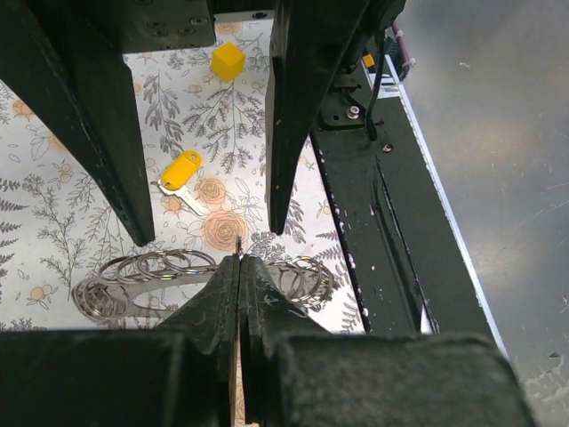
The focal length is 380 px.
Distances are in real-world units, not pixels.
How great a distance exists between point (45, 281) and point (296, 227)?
224 millimetres

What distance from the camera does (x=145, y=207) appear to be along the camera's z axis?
0.148 meters

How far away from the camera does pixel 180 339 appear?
0.035 m

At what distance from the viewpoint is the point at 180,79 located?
0.402m

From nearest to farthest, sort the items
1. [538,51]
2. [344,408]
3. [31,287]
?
1. [344,408]
2. [31,287]
3. [538,51]

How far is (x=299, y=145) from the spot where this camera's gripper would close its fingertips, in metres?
0.052

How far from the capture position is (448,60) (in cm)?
50.8

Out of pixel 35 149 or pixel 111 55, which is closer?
pixel 111 55

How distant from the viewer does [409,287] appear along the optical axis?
1.228ft

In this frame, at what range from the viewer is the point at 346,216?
1.269 feet

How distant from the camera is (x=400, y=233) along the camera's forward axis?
1.294ft

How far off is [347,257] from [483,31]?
1.312 feet

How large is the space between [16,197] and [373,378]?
0.374 m

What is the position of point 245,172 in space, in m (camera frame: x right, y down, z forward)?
(-0.039, -0.041, 0.379)

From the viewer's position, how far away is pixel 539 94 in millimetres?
524

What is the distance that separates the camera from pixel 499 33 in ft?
1.820

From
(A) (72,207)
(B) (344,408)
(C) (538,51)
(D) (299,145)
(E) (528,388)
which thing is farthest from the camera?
(C) (538,51)

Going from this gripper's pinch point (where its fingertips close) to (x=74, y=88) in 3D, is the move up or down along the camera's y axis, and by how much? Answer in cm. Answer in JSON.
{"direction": "up", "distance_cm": 5.4}

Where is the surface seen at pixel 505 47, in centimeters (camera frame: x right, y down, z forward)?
(29.8, -22.5, 54.5)

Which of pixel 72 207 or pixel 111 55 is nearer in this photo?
pixel 111 55

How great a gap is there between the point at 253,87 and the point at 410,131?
0.183 meters

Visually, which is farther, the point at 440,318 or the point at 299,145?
the point at 440,318

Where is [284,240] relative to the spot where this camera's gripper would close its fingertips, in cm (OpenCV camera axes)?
(1.4, 0.5, 21.4)

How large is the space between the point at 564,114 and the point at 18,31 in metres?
0.614

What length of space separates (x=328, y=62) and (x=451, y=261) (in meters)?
0.338

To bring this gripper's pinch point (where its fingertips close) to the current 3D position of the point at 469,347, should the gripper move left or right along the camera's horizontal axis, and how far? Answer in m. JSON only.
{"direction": "right", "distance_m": 0.031}

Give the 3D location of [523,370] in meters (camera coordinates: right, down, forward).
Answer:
(0.220, 0.145, 0.369)
